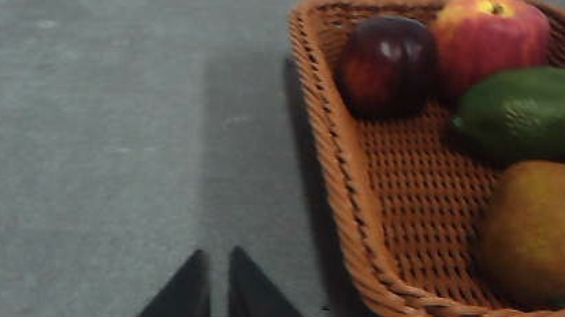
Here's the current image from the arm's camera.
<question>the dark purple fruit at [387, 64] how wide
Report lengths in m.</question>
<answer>0.059 metres.</answer>
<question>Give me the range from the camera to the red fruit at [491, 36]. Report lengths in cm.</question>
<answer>37.6 centimetres.</answer>
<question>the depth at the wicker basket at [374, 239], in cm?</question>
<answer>24.0 centimetres.</answer>
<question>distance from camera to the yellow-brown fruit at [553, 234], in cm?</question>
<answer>25.8 centimetres.</answer>
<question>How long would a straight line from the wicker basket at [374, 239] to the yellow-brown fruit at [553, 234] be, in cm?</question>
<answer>8.0 centimetres.</answer>
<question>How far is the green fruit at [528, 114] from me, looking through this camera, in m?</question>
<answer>0.338 metres.</answer>
